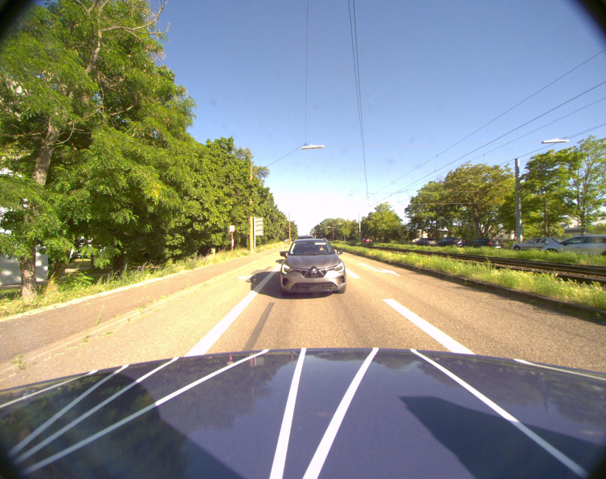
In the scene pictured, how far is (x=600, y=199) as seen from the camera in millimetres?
25210

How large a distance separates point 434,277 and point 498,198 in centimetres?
3989

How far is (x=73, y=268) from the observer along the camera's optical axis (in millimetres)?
27951

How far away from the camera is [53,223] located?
5876 millimetres

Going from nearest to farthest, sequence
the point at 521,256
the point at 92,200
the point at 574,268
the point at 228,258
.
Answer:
1. the point at 92,200
2. the point at 574,268
3. the point at 521,256
4. the point at 228,258

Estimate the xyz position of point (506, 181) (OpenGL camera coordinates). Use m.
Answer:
(30.64, 9.07, -32.22)

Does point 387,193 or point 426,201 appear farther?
point 426,201

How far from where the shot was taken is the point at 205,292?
7.41 m

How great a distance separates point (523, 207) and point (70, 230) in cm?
4237

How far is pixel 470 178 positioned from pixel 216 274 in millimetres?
35674

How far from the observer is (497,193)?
99.3 feet

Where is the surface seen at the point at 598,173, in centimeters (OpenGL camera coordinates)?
(3150, 730, -2279)

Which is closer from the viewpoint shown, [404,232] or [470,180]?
[470,180]

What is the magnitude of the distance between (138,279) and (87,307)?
2.75 metres

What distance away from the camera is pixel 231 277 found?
10.3 m

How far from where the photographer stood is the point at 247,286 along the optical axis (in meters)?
8.02

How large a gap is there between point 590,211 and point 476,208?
10.4 metres

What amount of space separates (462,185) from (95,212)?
1506 inches

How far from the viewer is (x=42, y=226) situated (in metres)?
5.62

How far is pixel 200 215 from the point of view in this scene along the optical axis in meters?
11.6

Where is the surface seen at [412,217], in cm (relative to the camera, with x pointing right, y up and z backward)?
(2416, 541, -4741)

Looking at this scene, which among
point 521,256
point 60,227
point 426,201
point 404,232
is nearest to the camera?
point 60,227

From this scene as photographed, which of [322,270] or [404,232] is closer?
[322,270]
